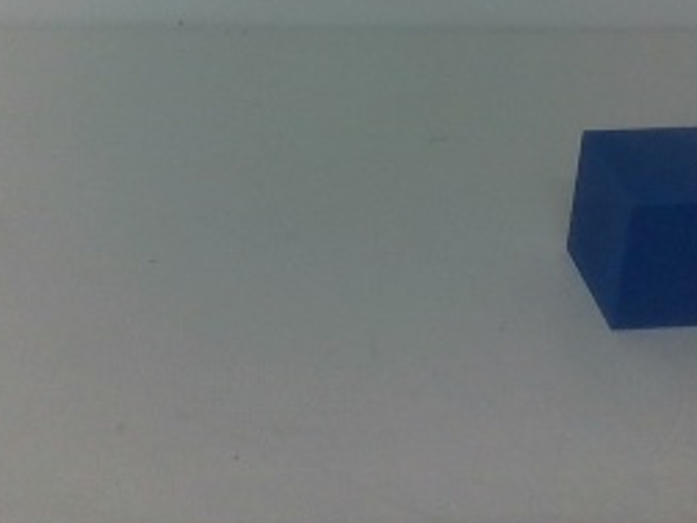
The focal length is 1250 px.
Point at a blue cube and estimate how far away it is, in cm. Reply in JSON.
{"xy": [670, 211], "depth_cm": 40.8}
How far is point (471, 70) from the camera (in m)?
0.61
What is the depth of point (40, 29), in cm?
63.9
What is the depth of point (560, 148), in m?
0.54
